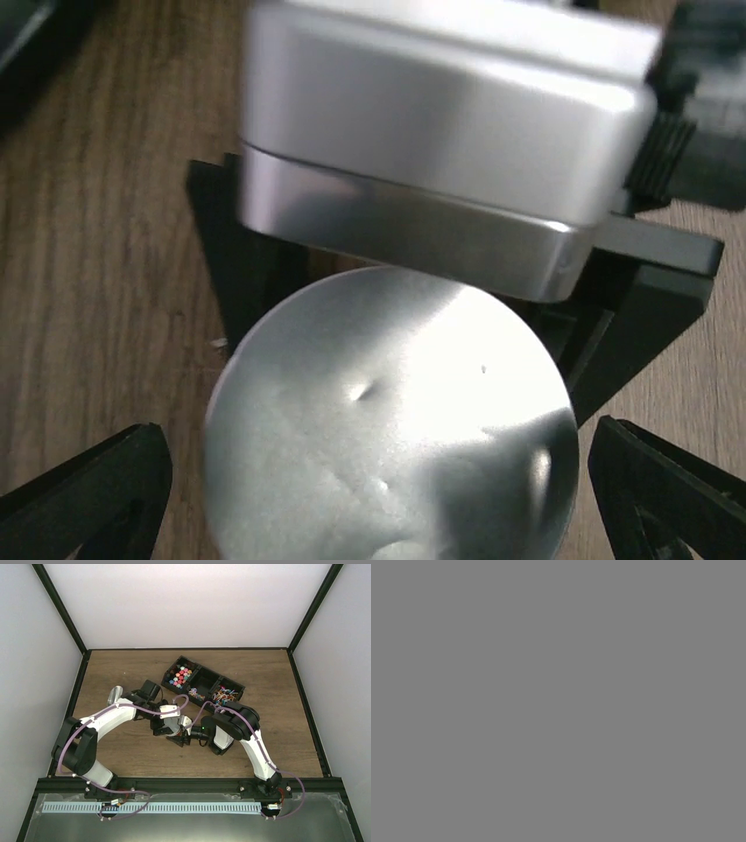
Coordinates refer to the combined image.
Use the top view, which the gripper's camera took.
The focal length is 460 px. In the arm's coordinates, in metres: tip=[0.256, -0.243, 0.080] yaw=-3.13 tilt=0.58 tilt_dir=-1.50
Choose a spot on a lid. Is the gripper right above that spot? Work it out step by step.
Lid: at (390, 426)
Spot straight below the gripper: (380, 450)
Error right in the picture ≈ 0.002 m
Error up in the picture ≈ 0.005 m
Picture right, in the arm's axes = (cos(yaw), sin(yaw)) = (cos(-3.13), sin(-3.13)) = (-1.000, -0.012)
Picture up, in the arm's axes = (-sin(yaw), cos(yaw)) = (0.012, -1.000)
Move = error right × picture right + error up × picture up = 0.002 × (-1.000, -0.012) + 0.005 × (0.012, -1.000) = (-0.002, -0.005) m
Goal = tip + move = (0.256, -0.243) + (-0.002, -0.005) = (0.254, -0.248) m
Distance to move = √((-0.002)² + (-0.005)²) = 0.005 m
Lined up (within 0.02 m)? 0.005 < 0.02, so yes
